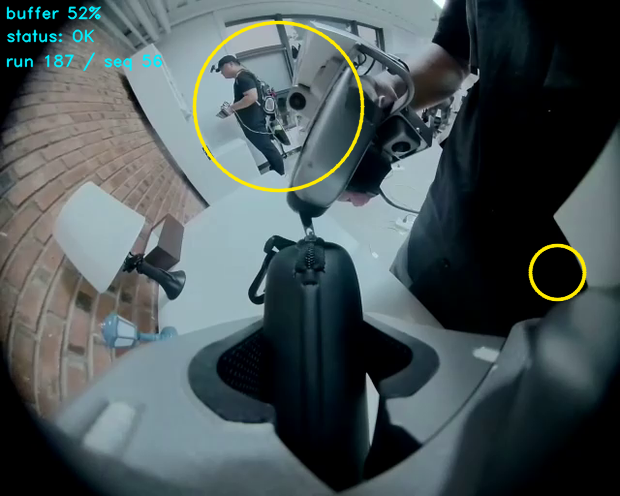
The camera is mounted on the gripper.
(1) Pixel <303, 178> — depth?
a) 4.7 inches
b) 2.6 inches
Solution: b)
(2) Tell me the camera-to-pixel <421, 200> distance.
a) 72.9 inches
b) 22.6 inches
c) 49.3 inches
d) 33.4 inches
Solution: c)
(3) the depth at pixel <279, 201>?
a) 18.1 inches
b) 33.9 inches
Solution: a)
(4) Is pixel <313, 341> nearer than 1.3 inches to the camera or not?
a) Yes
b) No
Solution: b)
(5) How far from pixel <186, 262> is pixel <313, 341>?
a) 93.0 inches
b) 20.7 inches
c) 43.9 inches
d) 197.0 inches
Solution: b)
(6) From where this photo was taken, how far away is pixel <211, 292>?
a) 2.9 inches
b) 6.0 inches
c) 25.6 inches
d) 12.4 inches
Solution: d)
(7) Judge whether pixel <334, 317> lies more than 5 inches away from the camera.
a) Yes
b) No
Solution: b)
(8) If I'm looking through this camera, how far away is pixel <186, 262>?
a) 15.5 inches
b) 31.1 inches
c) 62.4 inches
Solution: a)
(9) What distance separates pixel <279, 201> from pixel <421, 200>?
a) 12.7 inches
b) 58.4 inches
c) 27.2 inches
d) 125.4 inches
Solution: b)
